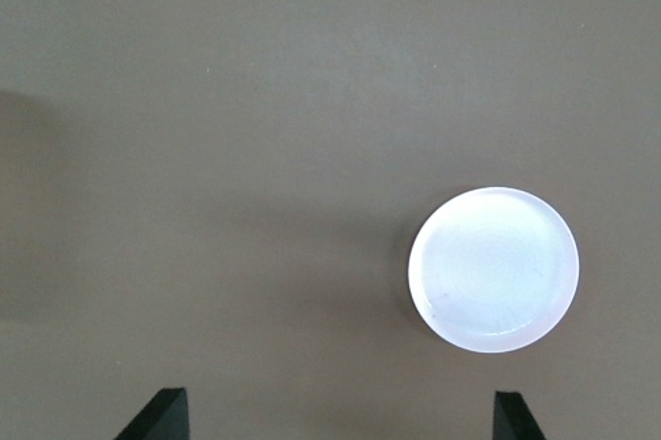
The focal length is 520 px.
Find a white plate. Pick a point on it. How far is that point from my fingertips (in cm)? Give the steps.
Where the fingertips would meet: pixel (346, 404), depth ≈ 16.4 cm
White plate: pixel (494, 265), depth ≈ 57.7 cm
Forward = object depth - fingertip depth = 57.7 - 16.4 = 41.3 cm
Right of the fingertips ≈ 13.7 cm
Down from the fingertips ≈ -0.3 cm
Total distance = √(forward² + right² + down²) = √(41.3² + 13.7² + (-0.3)²) = 43.5 cm
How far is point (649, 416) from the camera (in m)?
0.607
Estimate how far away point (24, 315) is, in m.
0.598
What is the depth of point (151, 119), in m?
0.565
